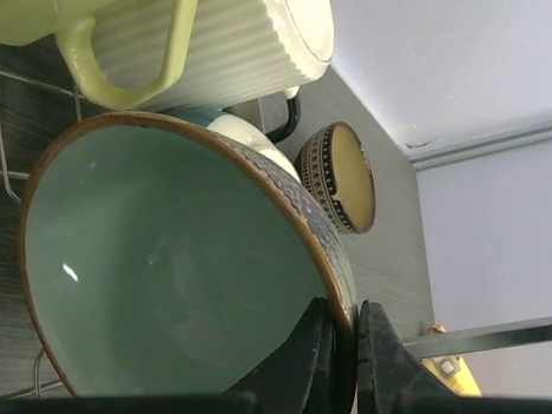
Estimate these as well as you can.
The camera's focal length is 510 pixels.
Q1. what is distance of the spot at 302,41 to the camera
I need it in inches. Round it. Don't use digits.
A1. nine inches

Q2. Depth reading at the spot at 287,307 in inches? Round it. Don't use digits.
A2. six inches

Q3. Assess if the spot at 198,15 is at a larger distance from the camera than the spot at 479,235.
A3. no

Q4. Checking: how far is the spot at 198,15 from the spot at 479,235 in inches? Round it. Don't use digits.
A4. thirty-three inches

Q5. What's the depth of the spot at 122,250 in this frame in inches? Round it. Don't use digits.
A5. seven inches

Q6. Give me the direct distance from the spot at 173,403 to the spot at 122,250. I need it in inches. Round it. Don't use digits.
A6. six inches

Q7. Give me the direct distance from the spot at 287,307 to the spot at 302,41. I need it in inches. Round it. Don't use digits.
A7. five inches

